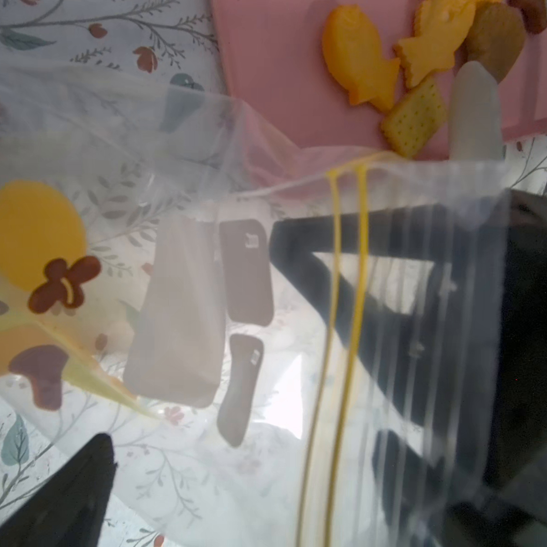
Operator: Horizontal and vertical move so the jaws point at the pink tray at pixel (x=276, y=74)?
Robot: Just 2.0 cm to the right and 10.4 cm up.
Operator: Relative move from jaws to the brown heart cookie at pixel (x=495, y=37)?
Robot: It's 16.7 cm to the right, 12.7 cm up and 18.2 cm forward.
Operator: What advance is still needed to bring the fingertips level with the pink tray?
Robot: Estimated 14.5 cm.
